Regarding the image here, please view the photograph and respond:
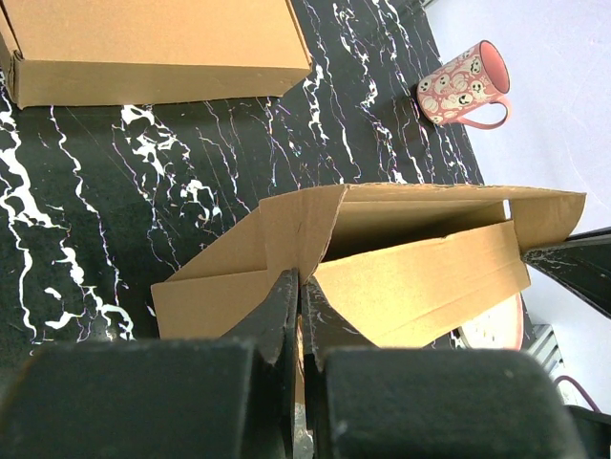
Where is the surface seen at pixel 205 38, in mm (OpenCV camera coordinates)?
(-87, -166, 317)

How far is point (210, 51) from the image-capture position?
31.7cm

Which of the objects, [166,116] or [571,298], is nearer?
[166,116]

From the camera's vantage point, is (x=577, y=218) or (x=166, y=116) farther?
(x=166, y=116)

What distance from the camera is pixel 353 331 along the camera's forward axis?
0.087 metres

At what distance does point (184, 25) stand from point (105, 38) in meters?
0.069

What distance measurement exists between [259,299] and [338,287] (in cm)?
3.8

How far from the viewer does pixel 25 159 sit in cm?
27.0

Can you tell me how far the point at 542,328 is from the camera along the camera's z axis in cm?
74.0

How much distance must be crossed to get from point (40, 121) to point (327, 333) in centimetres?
30.6

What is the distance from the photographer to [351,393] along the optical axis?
0.102 ft

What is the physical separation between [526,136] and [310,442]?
0.788 m

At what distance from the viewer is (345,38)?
544 millimetres

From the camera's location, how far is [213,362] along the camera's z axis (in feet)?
0.109

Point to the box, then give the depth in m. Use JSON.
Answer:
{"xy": [430, 277], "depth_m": 0.224}

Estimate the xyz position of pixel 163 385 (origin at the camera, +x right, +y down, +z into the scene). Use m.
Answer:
(-0.012, 0.013, 0.031)

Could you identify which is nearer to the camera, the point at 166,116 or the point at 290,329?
the point at 290,329

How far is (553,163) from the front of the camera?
2.232 feet
